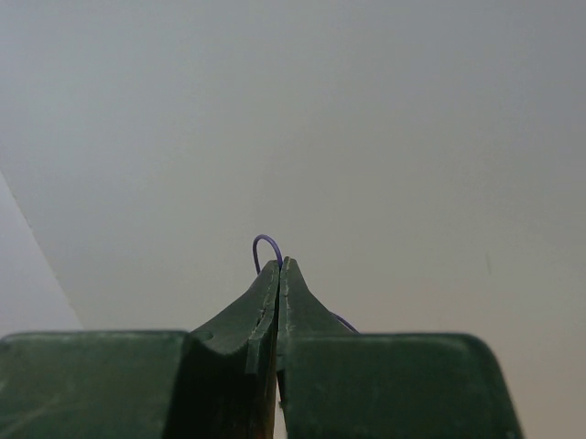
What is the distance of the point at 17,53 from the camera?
44.6 centimetres

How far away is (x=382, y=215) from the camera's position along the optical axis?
392 mm

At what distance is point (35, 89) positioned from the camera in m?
0.458

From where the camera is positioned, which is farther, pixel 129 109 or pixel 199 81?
pixel 129 109

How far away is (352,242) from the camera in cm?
41.4

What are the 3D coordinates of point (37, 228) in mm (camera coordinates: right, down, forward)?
(-406, 10, 563)

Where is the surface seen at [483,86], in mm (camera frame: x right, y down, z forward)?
(166, -119, 315)

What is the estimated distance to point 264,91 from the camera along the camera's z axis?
14.44 inches

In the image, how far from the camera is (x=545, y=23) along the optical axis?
0.942 ft

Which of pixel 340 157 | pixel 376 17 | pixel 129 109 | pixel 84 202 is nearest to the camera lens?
pixel 376 17

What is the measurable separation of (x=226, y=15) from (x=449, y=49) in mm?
209

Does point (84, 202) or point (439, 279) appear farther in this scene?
point (84, 202)

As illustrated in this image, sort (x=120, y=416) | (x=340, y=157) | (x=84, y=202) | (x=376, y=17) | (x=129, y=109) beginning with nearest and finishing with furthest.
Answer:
(x=120, y=416)
(x=376, y=17)
(x=340, y=157)
(x=129, y=109)
(x=84, y=202)

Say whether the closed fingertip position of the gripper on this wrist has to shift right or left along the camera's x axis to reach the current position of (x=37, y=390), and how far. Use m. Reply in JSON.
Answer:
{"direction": "left", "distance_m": 0.017}

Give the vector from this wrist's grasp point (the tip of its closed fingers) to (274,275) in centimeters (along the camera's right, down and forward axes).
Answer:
(-0.2, -0.1, -2.7)

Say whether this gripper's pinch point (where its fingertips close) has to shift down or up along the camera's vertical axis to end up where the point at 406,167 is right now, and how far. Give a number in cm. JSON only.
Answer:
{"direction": "up", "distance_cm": 7.3}

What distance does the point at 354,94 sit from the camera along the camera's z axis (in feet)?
1.124

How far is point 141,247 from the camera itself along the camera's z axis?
51.0 centimetres

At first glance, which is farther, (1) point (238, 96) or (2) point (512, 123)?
(1) point (238, 96)

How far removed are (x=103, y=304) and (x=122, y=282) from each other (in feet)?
0.231

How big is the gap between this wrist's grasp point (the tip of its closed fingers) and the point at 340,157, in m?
0.245

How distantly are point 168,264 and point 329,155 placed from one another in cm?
28.8

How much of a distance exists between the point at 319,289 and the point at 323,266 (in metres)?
0.033

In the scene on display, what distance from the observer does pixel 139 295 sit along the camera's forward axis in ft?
1.825

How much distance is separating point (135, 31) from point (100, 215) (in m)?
0.254

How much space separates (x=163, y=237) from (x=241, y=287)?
126mm

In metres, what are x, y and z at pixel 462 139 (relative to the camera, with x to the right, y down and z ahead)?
(0.157, -0.077, 0.337)
